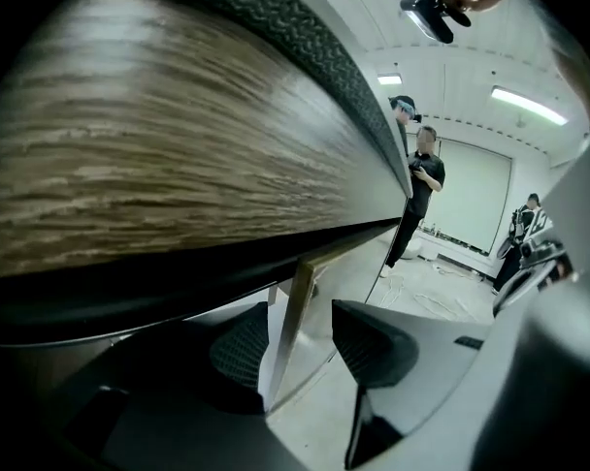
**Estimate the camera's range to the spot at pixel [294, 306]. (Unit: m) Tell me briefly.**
Estimated at 0.088 meters.

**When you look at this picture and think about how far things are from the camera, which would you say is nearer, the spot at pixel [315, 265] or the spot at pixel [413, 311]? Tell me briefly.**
It looks like the spot at pixel [315, 265] is nearer.

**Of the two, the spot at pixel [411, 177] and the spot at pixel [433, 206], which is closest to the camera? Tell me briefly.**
Closer: the spot at pixel [411, 177]

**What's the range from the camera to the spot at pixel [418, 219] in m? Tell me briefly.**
Depth: 1.146 meters.

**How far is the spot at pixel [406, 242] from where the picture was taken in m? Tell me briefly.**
Somewhere near 1.299 meters.

